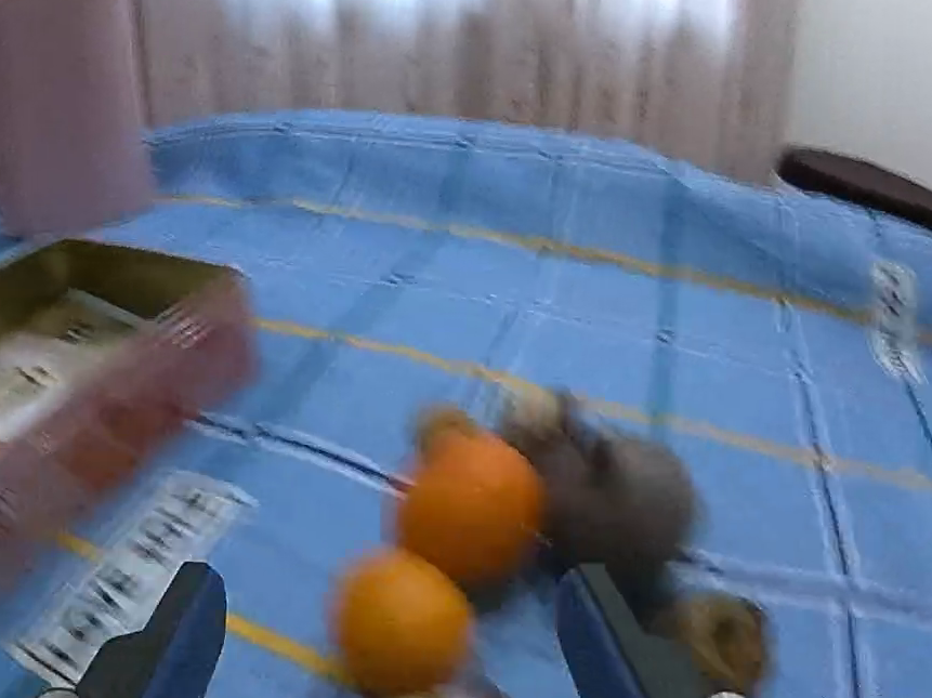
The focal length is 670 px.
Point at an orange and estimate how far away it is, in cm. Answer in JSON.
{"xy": [401, 621], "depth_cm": 15.6}
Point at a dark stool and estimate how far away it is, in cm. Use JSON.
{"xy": [822, 172], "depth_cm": 155.6}
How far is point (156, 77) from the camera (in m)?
1.00
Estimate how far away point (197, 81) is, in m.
1.02
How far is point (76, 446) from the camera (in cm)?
21.0
